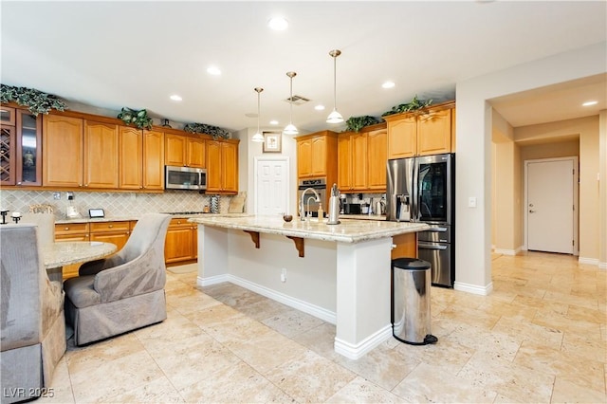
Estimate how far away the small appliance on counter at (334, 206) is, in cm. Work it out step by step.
Opposite edges: (336, 183), (332, 224)
True size: about 37.3 cm
Size in the image = sqrt((336 - 332)^2 + (224 - 183)^2) = 41 px
Focal length: about 290 px
Distance = focal length * true size / size in the image = 290 * 37.3 / 41 = 263.8 cm
